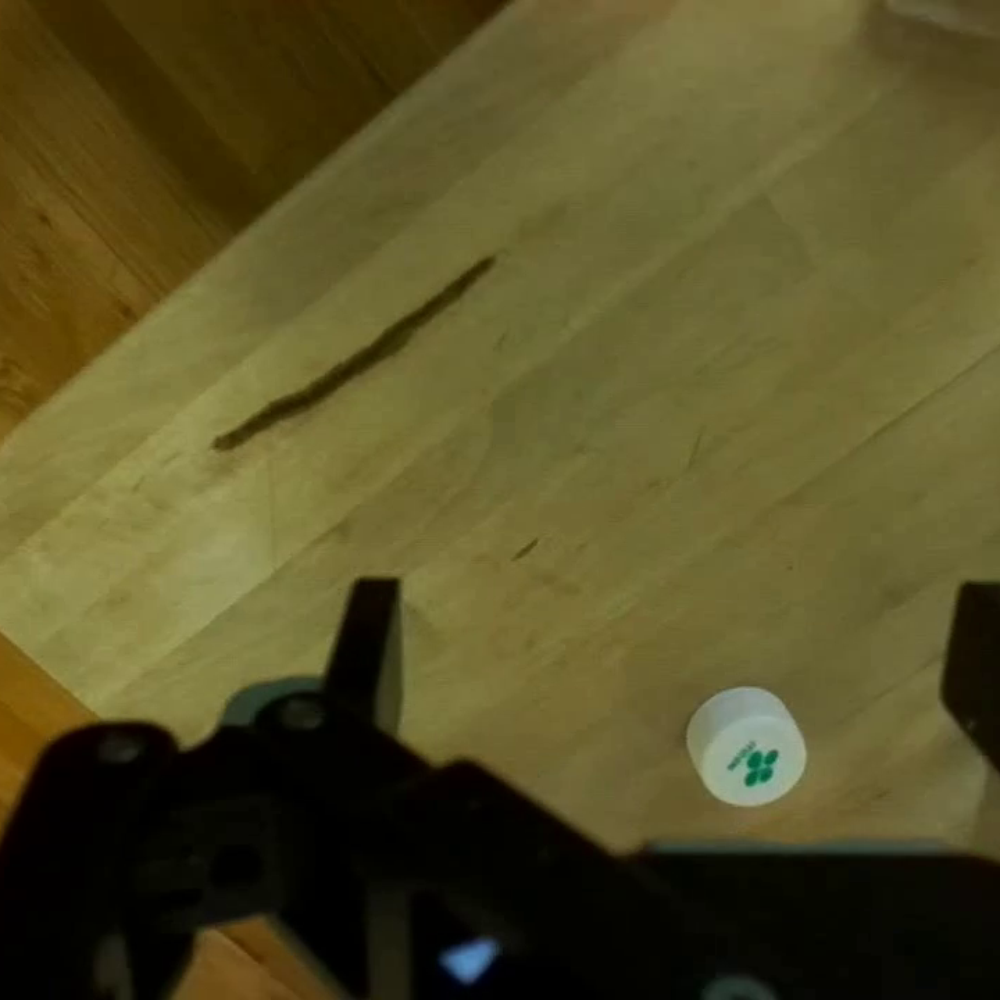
depth at the white lid: 10.9 inches
the white lid width: 1.2 inches
the table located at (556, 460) distance to camera: 10.2 inches
distance between the table and the white lid located at (749, 749): 3.8 inches
